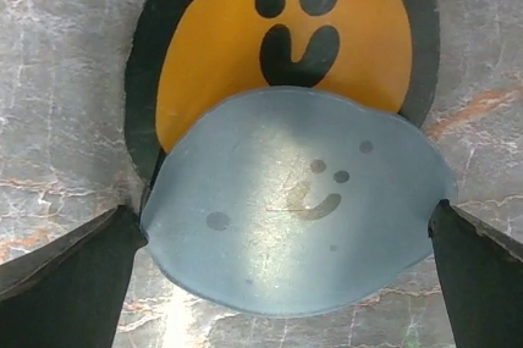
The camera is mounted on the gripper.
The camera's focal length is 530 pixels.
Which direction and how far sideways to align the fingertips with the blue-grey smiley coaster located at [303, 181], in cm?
0.6 right

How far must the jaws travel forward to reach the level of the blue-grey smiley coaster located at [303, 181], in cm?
0.7

